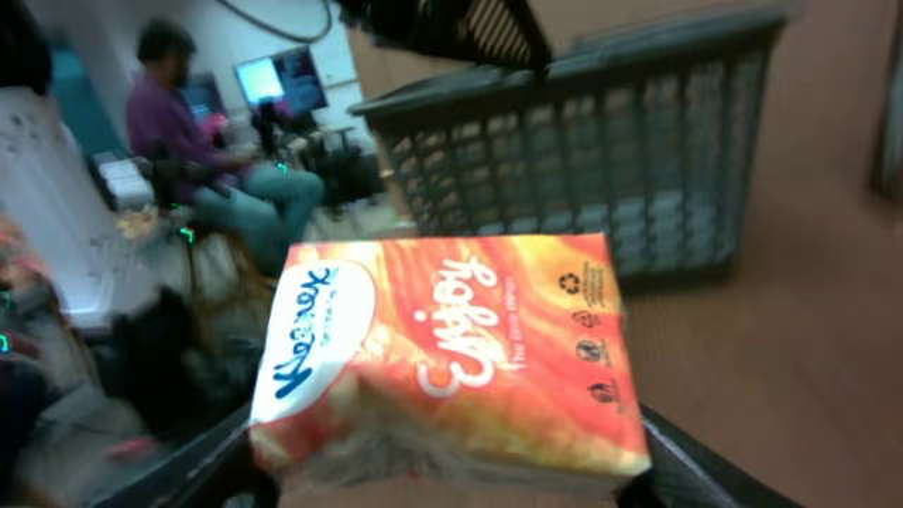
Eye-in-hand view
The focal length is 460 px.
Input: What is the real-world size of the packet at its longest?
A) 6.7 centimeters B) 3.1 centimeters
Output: A) 6.7 centimeters
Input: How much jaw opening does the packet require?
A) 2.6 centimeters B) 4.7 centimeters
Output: B) 4.7 centimeters
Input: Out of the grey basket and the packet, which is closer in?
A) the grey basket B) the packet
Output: B) the packet
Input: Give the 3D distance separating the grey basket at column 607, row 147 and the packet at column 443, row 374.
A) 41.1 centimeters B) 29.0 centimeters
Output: A) 41.1 centimeters
